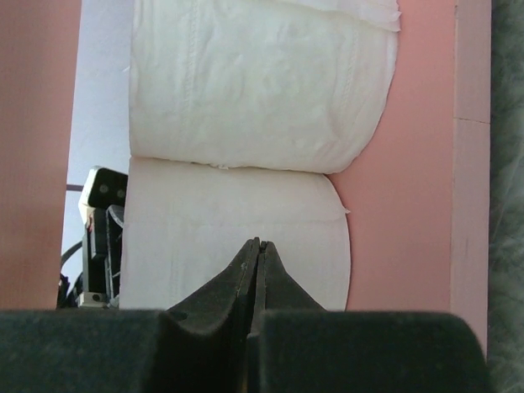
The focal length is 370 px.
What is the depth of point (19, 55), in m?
0.156
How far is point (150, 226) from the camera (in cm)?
14.4
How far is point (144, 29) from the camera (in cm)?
12.2
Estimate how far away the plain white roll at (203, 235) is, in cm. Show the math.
Real span ≈ 9.9 cm
Edges: (124, 232), (348, 243)
Apparent span = sqrt((348 - 124)^2 + (243 - 232)^2) = 224 px
Distance from the camera = focal length * real span / apparent span = 370 * 9.9 / 224 = 16.4 cm
